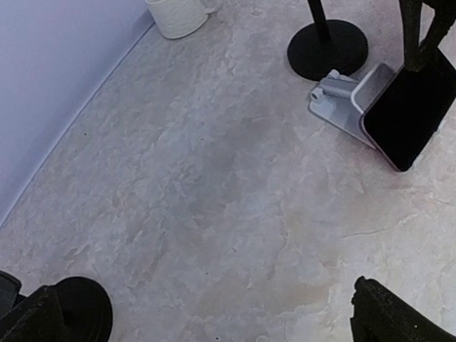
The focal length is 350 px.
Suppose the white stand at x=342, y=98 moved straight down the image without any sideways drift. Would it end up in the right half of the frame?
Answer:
Yes
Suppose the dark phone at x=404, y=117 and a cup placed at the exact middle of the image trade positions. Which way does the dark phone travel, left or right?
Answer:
Left
